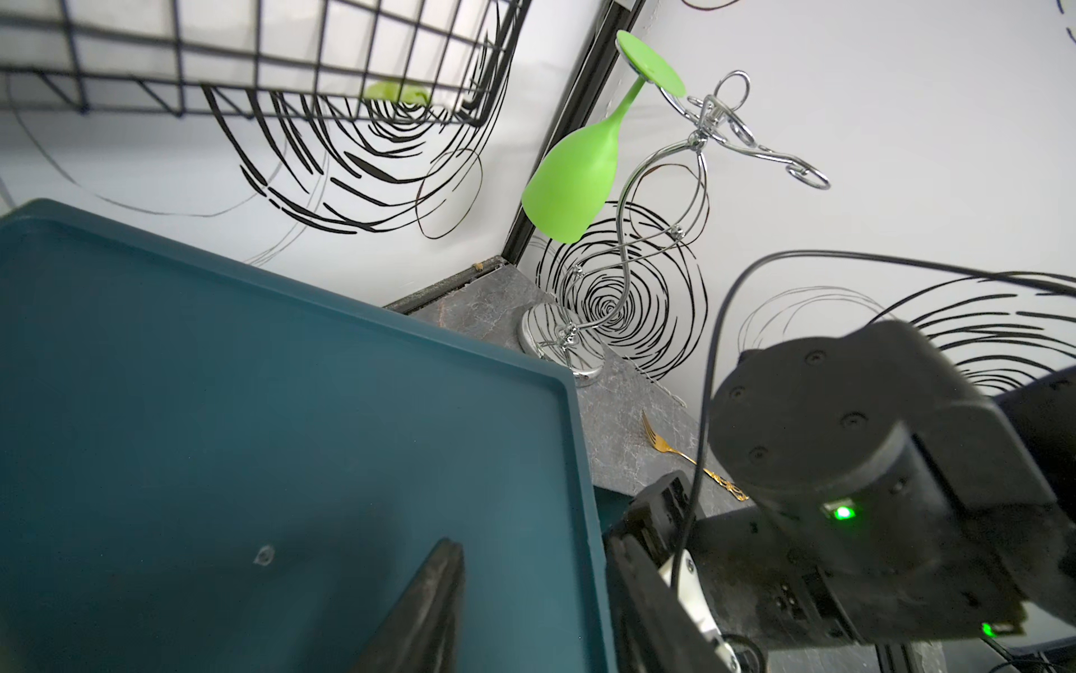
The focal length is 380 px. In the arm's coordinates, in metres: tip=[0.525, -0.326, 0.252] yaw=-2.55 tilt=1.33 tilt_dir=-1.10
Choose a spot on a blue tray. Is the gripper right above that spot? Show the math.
Blue tray: at (226, 410)
Where the gripper would land: (475, 602)
Gap right in the picture ≈ -0.091 m
Gap up in the picture ≈ 0.038 m
Picture right, in the arm's axes = (cos(yaw), sin(yaw)) = (cos(-2.55), sin(-2.55)) = (-0.830, -0.558)
Picture up, in the arm's axes = (-sin(yaw), cos(yaw)) = (0.558, -0.830)
Move = gap right × picture right + gap up × picture up = -0.091 × (-0.830, -0.558) + 0.038 × (0.558, -0.830) = (0.097, 0.019) m
New position = tip + move = (0.525, -0.326) + (0.097, 0.019) = (0.622, -0.307) m
Distance to move = √(0.097² + 0.019²) = 0.099 m
Lined up (within 0.02 m)? 0.099 ≥ 0.02, so no
